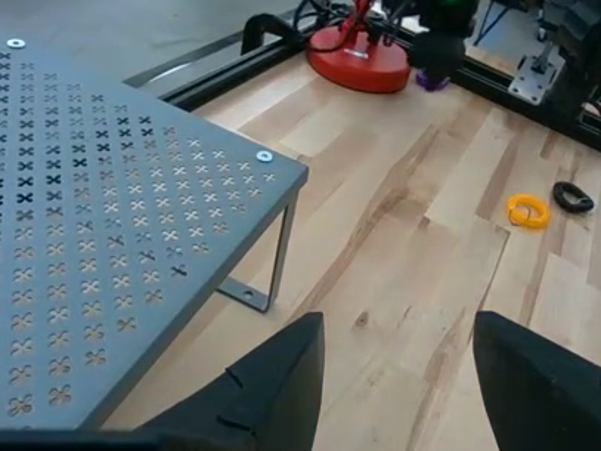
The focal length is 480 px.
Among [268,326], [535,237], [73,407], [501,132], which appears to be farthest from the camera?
[501,132]

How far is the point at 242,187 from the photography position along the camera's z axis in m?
0.254

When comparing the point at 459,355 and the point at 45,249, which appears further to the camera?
the point at 459,355

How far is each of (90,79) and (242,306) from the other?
17.8 cm

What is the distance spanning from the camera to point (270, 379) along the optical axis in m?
0.072

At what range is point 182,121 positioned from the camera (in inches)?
11.22

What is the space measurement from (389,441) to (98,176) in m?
0.233

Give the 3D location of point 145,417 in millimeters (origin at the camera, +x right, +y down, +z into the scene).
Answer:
(-92, 116, 296)

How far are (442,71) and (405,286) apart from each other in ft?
0.939

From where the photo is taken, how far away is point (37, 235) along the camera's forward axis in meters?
0.212

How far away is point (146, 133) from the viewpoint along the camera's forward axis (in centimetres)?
27.2

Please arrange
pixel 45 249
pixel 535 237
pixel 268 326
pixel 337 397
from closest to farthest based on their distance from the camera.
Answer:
1. pixel 45 249
2. pixel 337 397
3. pixel 268 326
4. pixel 535 237

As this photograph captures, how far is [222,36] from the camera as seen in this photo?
2.566 meters

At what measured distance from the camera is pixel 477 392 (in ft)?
1.109

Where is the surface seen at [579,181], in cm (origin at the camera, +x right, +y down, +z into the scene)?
(35.8, -5.8, 57.5)

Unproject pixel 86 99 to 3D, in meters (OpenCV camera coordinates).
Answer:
(-0.117, -0.069, 0.284)

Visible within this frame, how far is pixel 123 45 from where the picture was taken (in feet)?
7.651

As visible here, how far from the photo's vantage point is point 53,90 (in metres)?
0.284

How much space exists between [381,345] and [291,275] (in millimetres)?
92

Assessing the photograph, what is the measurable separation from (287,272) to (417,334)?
0.382ft

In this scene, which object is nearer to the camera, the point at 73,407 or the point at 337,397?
the point at 73,407

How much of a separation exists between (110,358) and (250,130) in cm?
38.5

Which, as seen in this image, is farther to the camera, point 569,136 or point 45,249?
point 569,136
